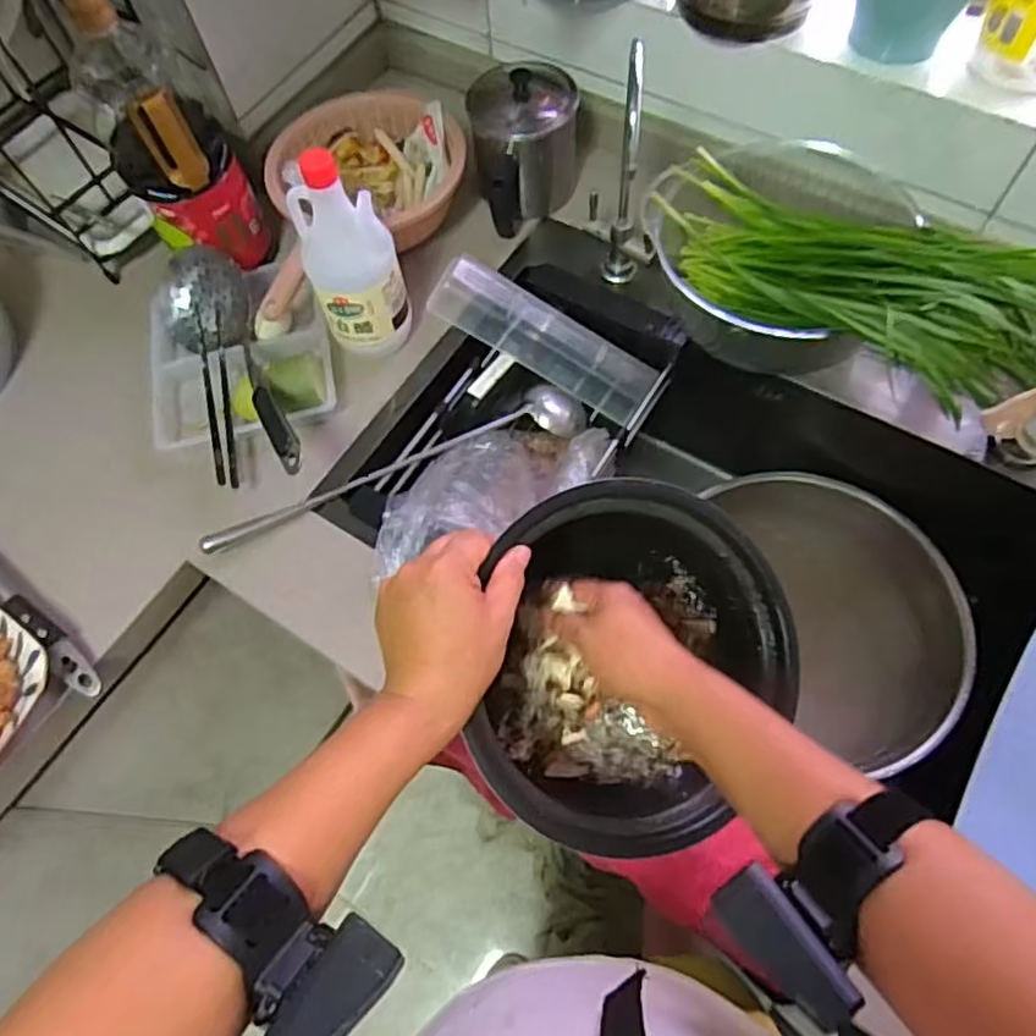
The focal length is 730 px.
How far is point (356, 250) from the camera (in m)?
0.660
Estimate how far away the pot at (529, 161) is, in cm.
80.8
